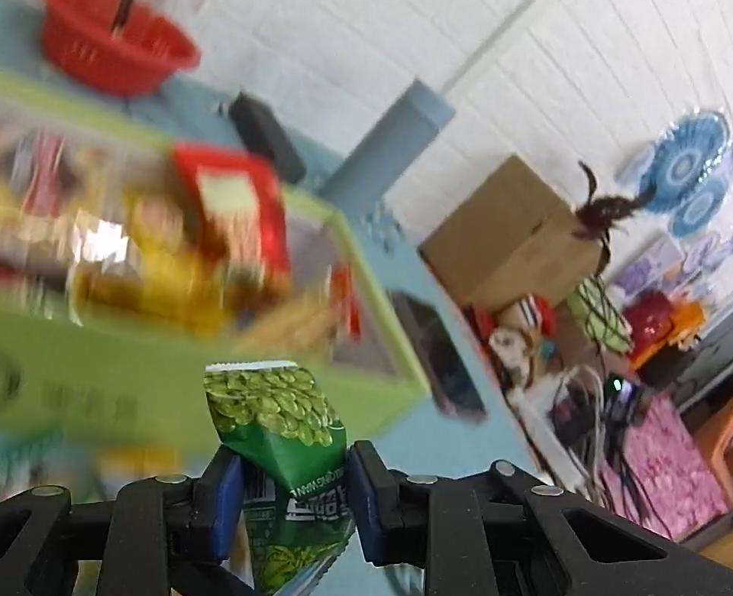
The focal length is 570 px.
At what distance from the camera does the lime-green snack box at (x=48, y=370) appear? Roughly is fine. Write numbers in words.
nineteen centimetres

So how far away from us is the green pea snack packet at (x=277, y=416) in this picture? Roughly is fine. Write numbers in words.
thirteen centimetres

Which is closest to the camera between the red basket at (x=117, y=41) and the phone at (x=437, y=354)?
the red basket

Work out how far pixel (x=230, y=250) is from the camera's viewpoint. Roughly is fine. Write numbers in words.
thirty-one centimetres

Can you tell how far pixel (x=686, y=13) is from the camera? Roughly is fine. Write numbers in words.
eighty-four centimetres

Find the depth of pixel (x=309, y=456). Roughly is fine. Write numbers in words.
twelve centimetres

need distance the green pea snack packet at (x=277, y=416) to the red basket at (x=117, y=41)
Roughly is fine. Write numbers in words.
forty-four centimetres

